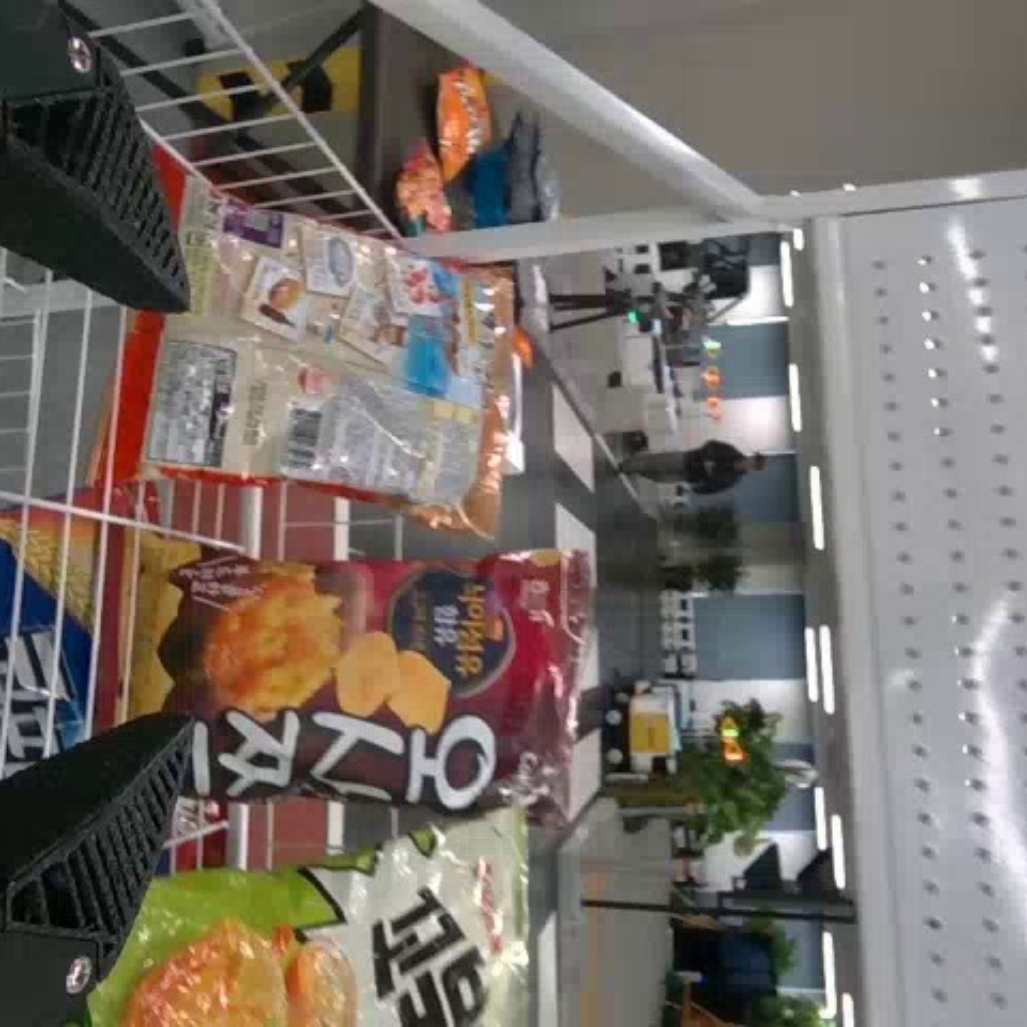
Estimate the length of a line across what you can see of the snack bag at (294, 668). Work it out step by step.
Actual size ≈ 22.9 cm
Edge pixels: (132, 659), (577, 686)
Size in the image = √((577 − 132)² + (686 − 659)²) = 446 px
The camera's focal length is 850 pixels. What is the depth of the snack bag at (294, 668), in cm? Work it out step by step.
Distance from the camera = focal length × actual size / size in the image = 850 × 22.9 / 446 = 43.6 cm
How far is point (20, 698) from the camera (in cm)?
38.4
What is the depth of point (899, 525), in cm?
42.7
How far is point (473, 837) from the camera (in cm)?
43.3
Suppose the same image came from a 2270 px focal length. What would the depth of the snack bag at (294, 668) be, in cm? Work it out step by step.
Distance from the camera = focal length × actual size / size in the image = 2270 × 22.9 / 446 = 116.6 cm
